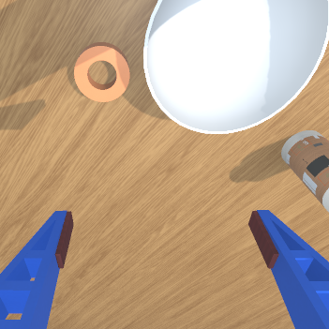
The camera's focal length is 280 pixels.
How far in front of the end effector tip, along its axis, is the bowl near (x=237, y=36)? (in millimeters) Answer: 249 mm
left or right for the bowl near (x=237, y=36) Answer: right
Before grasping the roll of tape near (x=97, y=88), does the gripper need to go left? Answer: yes
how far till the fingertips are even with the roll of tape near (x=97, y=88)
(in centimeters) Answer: 22.9 cm
